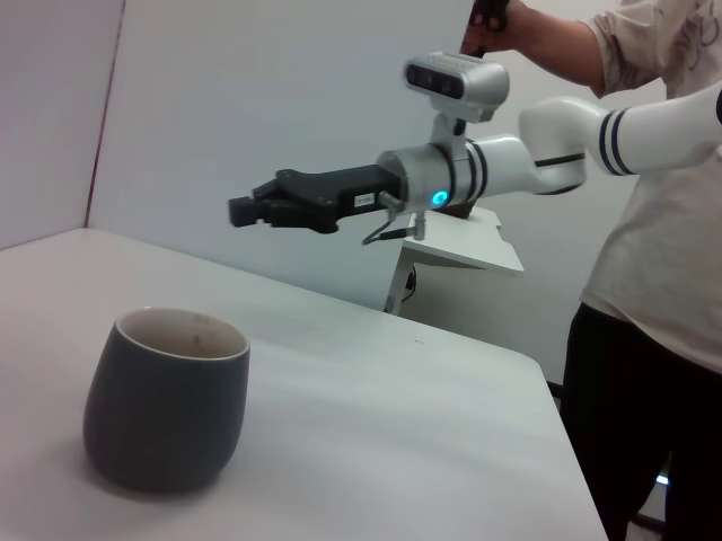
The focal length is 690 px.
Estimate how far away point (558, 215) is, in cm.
245.8
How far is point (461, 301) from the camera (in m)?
2.56
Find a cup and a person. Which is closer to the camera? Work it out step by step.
Cup: at (167, 399), depth ~ 38.0 cm
Person: at (654, 283), depth ~ 84.8 cm
Compare the depths: 38.0 < 84.8
Answer: cup
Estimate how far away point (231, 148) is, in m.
0.84
